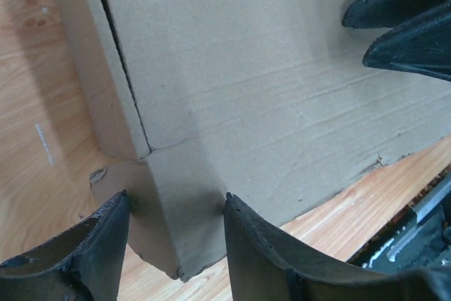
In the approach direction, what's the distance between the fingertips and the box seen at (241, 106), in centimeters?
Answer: 3.4
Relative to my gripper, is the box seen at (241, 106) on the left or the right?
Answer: right
